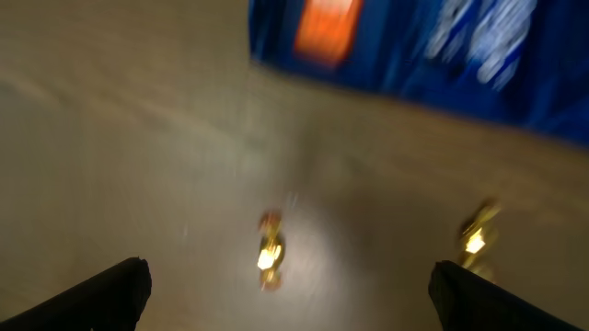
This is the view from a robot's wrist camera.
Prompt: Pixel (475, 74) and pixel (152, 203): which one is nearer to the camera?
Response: Pixel (475, 74).

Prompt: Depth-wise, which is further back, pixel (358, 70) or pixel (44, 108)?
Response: Pixel (44, 108).

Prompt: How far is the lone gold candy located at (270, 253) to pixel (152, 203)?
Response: Approximately 109 millimetres.

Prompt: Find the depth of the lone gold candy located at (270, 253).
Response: Approximately 254 millimetres.

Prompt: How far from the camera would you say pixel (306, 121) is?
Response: Approximately 250 millimetres.

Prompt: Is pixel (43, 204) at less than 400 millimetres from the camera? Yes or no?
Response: Yes.

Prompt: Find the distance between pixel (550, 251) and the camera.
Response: Approximately 249 millimetres.

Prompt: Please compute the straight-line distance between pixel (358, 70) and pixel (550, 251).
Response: Approximately 220 millimetres.

